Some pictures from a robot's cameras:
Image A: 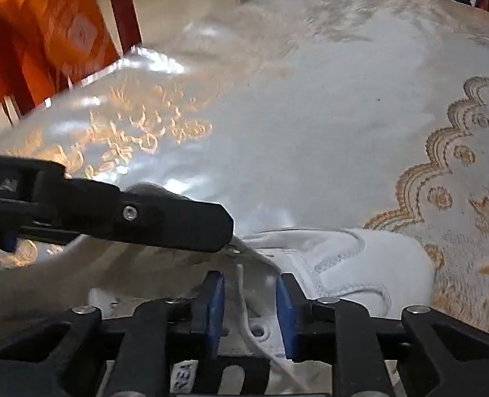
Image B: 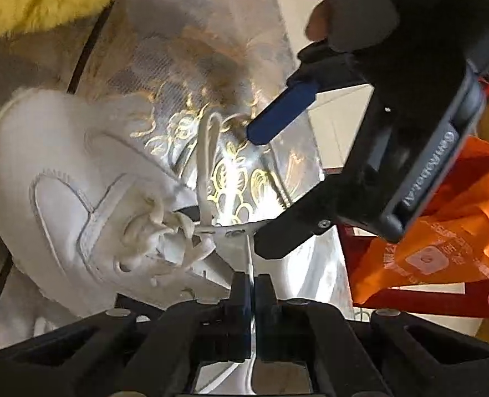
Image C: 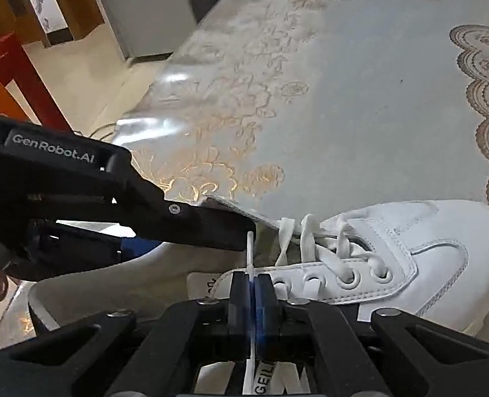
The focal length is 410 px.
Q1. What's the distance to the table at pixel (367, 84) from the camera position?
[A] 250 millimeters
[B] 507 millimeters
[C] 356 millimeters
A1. [C]

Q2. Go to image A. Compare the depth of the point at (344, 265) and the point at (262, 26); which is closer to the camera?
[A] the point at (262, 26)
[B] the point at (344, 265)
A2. [B]

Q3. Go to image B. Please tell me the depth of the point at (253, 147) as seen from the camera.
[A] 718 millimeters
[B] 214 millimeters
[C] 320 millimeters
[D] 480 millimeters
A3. [C]

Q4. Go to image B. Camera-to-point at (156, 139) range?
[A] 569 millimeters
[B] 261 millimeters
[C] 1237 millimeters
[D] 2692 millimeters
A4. [B]

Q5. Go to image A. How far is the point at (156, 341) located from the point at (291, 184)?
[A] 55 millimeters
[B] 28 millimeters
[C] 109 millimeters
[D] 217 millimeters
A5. [D]

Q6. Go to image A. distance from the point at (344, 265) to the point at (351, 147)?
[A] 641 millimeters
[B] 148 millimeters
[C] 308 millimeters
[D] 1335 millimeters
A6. [B]

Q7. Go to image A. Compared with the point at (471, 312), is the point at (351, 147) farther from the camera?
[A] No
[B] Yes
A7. [B]

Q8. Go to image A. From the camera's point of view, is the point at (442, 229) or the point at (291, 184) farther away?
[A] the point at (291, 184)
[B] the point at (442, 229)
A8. [A]

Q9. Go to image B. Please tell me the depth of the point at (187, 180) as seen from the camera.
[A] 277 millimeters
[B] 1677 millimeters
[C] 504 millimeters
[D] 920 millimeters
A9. [A]

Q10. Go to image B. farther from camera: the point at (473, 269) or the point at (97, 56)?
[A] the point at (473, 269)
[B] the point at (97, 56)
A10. [A]

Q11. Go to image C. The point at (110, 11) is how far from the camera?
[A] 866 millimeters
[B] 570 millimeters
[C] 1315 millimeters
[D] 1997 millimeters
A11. [D]

